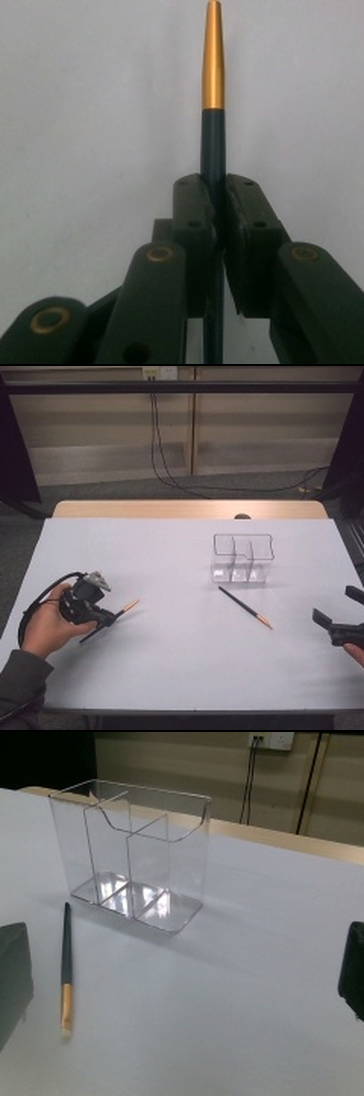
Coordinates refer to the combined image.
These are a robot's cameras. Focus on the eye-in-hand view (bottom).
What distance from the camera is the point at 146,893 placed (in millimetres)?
269

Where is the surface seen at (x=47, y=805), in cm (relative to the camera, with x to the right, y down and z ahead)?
(-23.3, -18.8, 55.2)

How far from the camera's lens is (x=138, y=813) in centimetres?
30.2

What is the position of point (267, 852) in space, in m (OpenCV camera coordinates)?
(0.103, -0.075, 0.410)

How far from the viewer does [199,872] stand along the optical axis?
287 mm

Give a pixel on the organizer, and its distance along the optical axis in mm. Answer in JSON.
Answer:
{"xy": [132, 854], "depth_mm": 252}

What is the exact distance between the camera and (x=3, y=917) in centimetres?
29.7

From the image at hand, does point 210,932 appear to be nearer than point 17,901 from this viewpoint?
Yes

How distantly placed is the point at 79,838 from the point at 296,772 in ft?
4.37

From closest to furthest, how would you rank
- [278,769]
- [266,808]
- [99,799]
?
[99,799]
[278,769]
[266,808]

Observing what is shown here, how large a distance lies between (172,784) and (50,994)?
158.3 centimetres

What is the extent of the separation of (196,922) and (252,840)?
0.24m

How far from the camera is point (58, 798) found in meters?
0.28

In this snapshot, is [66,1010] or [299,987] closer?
[66,1010]

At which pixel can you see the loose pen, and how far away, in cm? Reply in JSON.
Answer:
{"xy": [66, 967], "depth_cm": 24.1}

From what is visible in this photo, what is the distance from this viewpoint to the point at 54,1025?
0.680ft

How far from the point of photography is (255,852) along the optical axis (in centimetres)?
41.0

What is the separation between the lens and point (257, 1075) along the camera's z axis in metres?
0.19

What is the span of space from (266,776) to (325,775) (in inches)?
8.96
